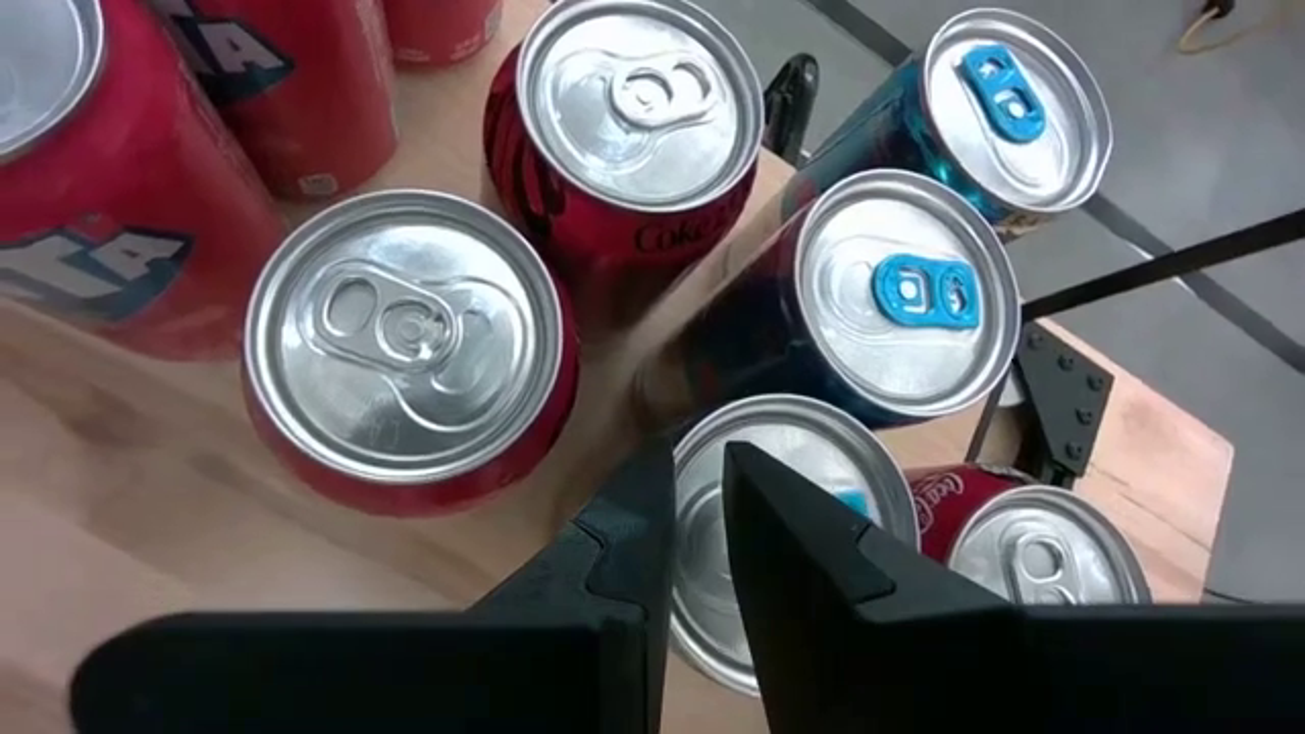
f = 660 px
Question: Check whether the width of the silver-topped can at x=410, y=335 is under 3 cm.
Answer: no

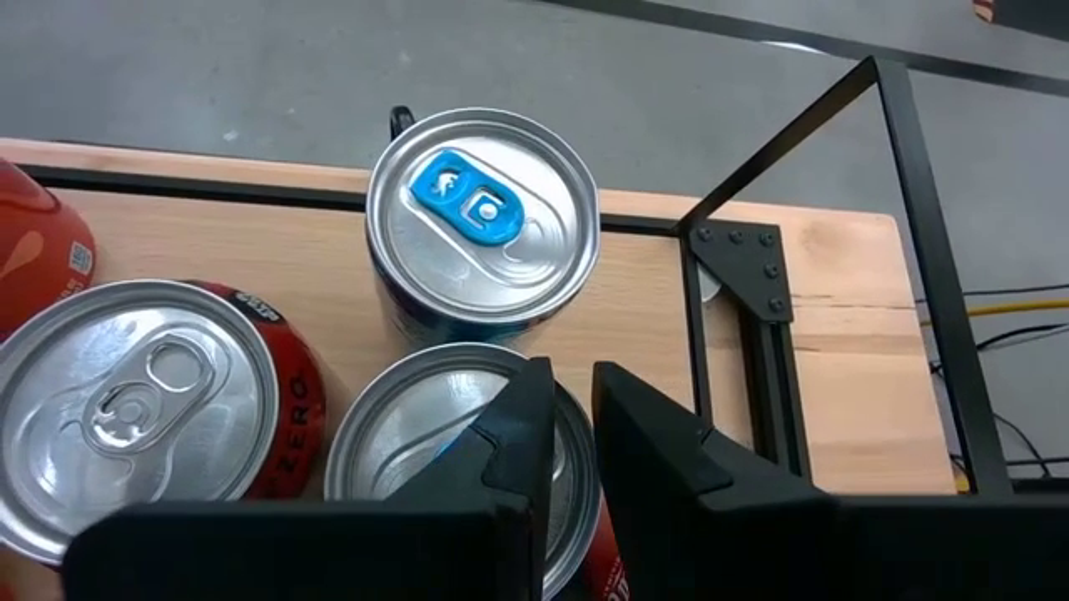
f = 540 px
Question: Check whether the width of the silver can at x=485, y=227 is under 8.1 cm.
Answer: yes

